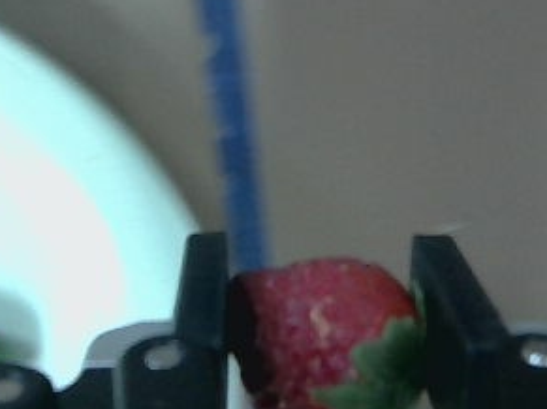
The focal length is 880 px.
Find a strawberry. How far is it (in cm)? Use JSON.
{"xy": [324, 333], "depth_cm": 14.0}
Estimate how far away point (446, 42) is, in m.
0.202
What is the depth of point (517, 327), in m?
0.225
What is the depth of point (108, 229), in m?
0.222
